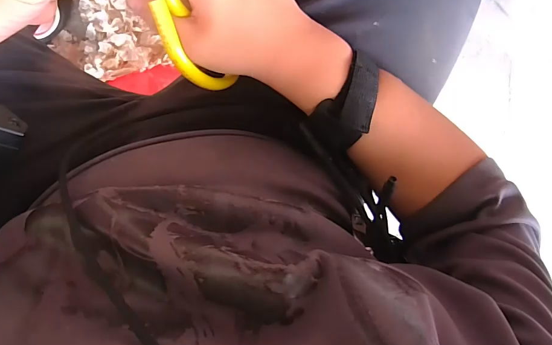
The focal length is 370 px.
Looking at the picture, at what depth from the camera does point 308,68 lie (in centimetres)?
23.5

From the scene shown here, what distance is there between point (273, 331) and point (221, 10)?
18.4 cm

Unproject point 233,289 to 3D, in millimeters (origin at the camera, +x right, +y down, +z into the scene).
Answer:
(-18, 53, 162)

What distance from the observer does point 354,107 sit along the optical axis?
0.237 metres

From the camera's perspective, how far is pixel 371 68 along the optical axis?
25.0 centimetres

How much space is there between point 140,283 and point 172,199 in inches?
1.99

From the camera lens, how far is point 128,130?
0.286 m

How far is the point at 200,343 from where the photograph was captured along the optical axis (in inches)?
5.97

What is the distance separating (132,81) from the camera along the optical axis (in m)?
0.569

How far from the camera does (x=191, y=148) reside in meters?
0.237

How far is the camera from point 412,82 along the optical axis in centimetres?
29.0

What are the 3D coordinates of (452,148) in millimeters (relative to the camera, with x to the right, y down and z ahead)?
(135, -19, 259)

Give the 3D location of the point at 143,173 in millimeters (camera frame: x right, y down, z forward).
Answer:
(-85, 0, 228)

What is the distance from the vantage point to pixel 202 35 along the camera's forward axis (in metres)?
0.220
